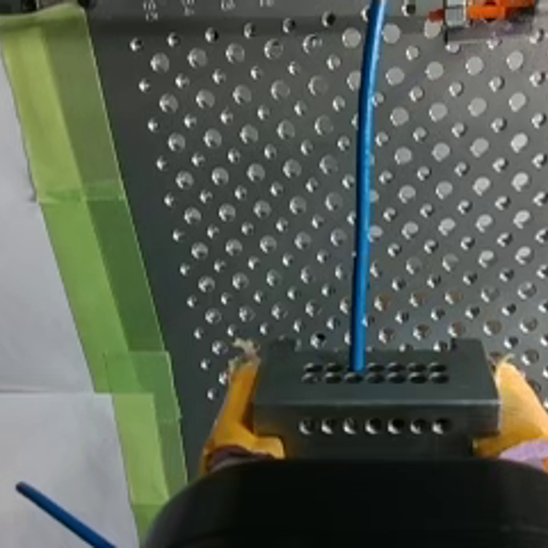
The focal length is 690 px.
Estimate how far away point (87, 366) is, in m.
0.421
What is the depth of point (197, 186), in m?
0.376
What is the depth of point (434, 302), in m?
0.387
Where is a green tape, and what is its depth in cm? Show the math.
Position in the image: (83, 229)
Edges: (61, 278), (141, 256)
Size in pixels = sqrt((141 - 61)^2 + (278 - 256)^2) = 83 px
Real size ≈ 5.1 cm
Distance = focal length * real size / size in pixels = 690 * 5.1 / 83 = 42.4 cm
